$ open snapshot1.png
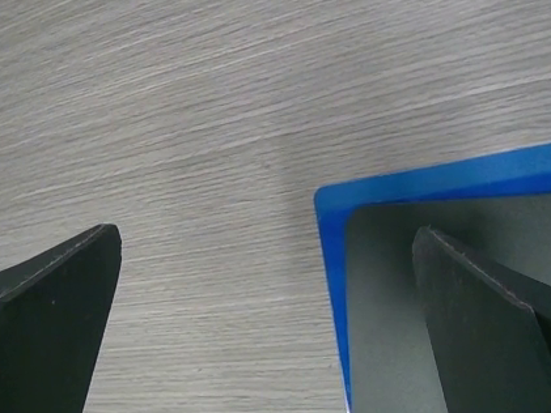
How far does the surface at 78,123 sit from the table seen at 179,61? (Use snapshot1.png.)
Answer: 8 centimeters.
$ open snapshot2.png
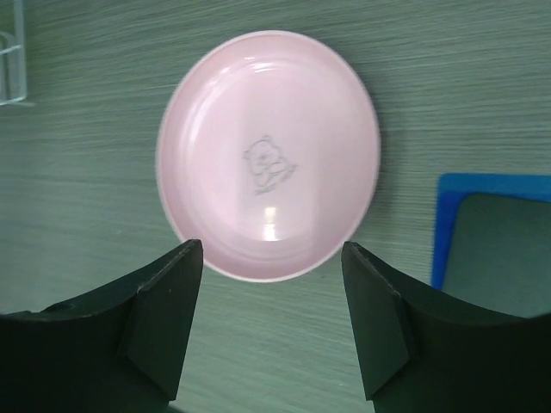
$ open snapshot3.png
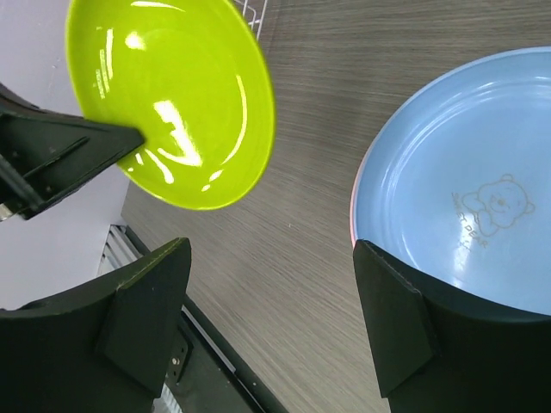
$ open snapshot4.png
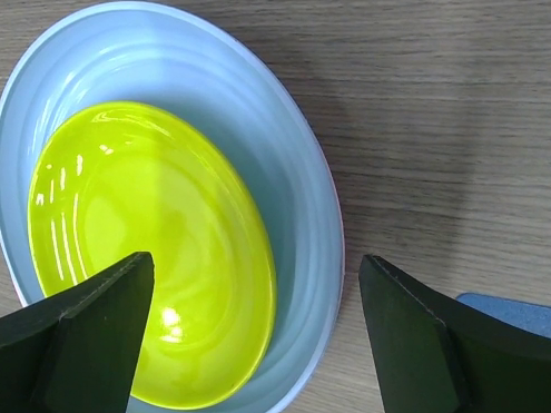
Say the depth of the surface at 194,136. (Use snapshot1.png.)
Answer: 28 centimeters.
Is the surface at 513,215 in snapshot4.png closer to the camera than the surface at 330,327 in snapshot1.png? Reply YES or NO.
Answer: YES.
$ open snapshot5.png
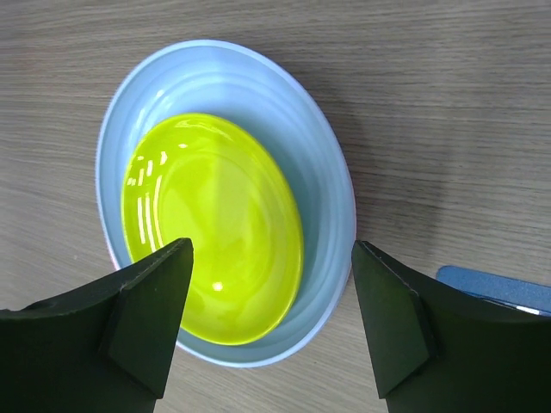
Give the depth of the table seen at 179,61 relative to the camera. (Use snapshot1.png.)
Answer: 29 centimeters.
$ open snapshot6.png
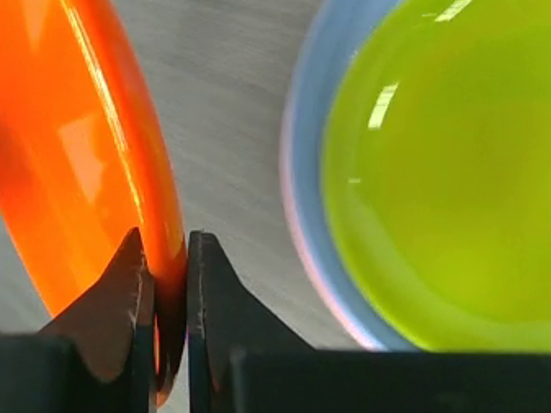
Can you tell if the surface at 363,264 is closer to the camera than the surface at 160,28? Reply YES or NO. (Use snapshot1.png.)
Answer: YES.
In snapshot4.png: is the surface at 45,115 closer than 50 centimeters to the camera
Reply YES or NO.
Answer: YES.
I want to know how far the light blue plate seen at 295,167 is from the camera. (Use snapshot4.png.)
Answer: 17 centimeters.
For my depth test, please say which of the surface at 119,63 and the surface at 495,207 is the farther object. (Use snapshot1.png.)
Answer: The surface at 119,63.
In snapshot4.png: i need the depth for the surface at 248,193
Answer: 17 centimeters.
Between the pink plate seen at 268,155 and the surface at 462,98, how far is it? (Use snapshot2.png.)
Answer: 15 centimeters.
